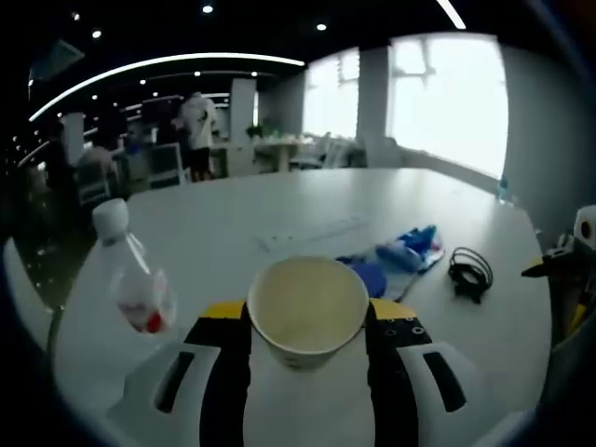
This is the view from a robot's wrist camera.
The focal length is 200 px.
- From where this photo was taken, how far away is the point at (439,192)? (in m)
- approximately 0.891 m
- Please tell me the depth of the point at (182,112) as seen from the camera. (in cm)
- approximately 178.7 cm
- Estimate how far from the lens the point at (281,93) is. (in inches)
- approximately 185.6 in
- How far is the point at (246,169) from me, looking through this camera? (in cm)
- approximately 286.2 cm
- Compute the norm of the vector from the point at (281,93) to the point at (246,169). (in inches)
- approximately 130.8 in
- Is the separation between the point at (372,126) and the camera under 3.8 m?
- yep
